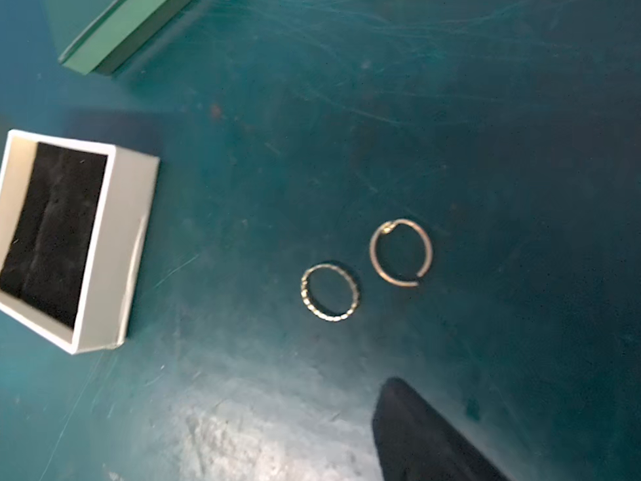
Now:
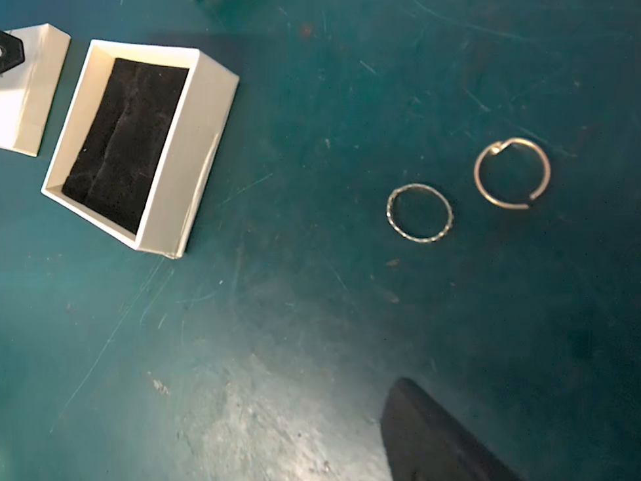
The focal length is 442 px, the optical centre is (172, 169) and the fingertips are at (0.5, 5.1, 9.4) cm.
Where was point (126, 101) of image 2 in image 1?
[52, 189]
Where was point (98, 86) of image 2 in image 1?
[22, 174]
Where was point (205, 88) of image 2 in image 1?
[126, 174]
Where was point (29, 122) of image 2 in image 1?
out of view
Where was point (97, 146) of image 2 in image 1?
[28, 237]
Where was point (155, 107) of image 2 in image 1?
[80, 195]
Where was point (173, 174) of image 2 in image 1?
[104, 263]
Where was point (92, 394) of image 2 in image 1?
out of view
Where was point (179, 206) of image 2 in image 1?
[114, 293]
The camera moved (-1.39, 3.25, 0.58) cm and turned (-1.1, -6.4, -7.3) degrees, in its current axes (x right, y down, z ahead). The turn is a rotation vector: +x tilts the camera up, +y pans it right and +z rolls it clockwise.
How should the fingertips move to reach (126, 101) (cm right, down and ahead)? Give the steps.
Same point in image 1: (52, 189)
Lens distortion: small, but non-square pixels can throw off triangulation
Depth by eye ≈ 23.7 cm
Right of the camera ≈ -2.4 cm
Down from the camera ≈ -3.4 cm
Offset = (right, down, depth) - fingertips = (-2.4, -3.4, 23.7) - (0.5, 5.1, 9.4) = (-2.9, -8.5, 14.3) cm
Between the fingers? no
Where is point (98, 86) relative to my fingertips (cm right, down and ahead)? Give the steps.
Same point in image 1: (22, 174)
Lens distortion: small, but non-square pixels can throw off triangulation
Depth by eye ≈ 24.9 cm
Right of the camera ≈ -4.2 cm
Down from the camera ≈ -4.4 cm
Offset = (right, down, depth) - fingertips = (-4.2, -4.4, 24.9) - (0.5, 5.1, 9.4) = (-4.7, -9.5, 15.5) cm
Between the fingers? no
